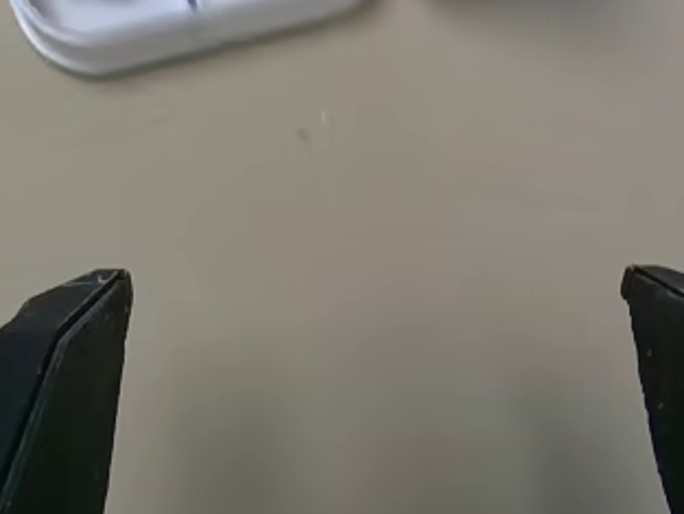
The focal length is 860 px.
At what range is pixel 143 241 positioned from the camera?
0.20 m

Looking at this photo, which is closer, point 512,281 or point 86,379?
point 86,379

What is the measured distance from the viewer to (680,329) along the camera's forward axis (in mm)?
110

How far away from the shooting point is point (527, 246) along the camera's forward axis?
21.6cm

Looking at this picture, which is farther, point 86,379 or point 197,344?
point 197,344

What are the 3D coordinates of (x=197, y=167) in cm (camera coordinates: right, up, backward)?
(-3.4, 2.1, -20.3)

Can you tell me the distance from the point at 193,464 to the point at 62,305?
0.311 ft

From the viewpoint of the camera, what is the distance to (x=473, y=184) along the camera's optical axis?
215 millimetres

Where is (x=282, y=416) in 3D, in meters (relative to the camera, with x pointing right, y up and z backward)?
(-0.014, -0.037, -0.199)

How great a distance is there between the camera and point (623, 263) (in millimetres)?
220

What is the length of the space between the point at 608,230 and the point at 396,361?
6.5cm

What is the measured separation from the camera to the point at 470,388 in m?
0.21

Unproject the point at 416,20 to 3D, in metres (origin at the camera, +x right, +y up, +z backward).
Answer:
(0.019, 0.060, -0.218)

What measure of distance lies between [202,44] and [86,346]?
0.12m

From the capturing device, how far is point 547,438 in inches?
8.25

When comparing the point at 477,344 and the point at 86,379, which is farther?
the point at 477,344

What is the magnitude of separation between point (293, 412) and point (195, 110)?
0.246ft

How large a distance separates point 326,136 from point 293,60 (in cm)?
2.0

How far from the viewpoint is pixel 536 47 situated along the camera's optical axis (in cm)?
22.3

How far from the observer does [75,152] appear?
0.20m
